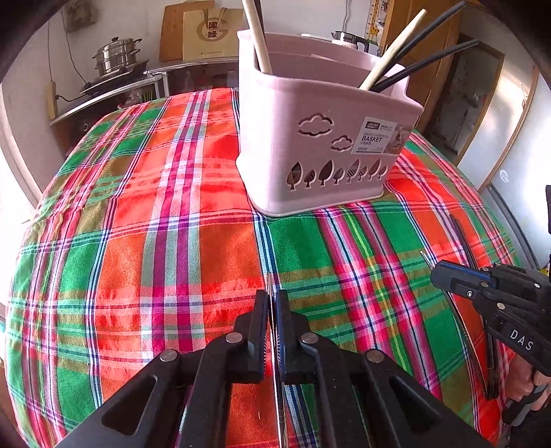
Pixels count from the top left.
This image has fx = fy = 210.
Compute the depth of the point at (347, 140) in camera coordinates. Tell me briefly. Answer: Around 5.4 inches.
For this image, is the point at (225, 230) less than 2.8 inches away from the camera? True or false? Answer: False.
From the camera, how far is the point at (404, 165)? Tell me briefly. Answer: Looks like 10.1 inches.
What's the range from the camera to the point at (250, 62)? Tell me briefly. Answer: It's about 4.0 inches away.
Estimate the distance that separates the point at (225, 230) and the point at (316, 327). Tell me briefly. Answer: Around 3.7 inches.
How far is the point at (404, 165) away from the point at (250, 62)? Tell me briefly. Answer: I get 10.2 inches.
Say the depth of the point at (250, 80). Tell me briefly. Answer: 4.3 inches or so.
